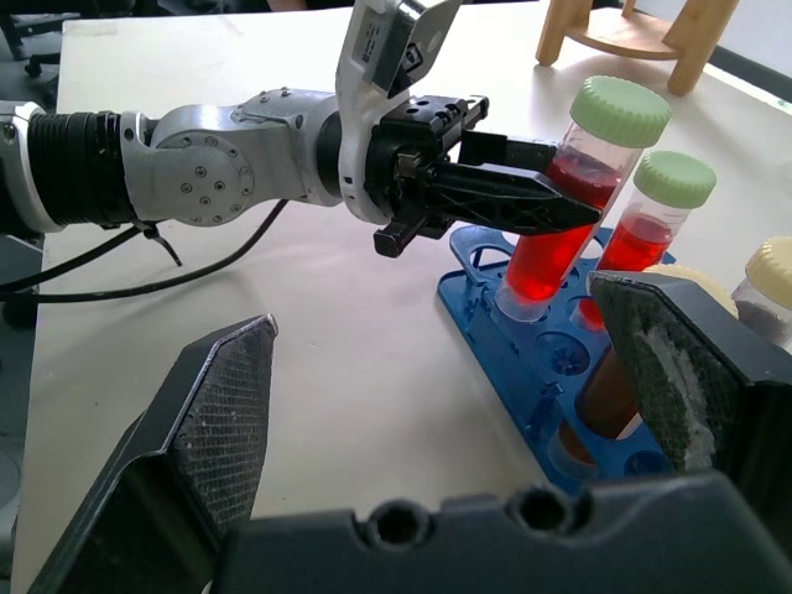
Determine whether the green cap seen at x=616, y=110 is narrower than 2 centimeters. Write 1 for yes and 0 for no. 0
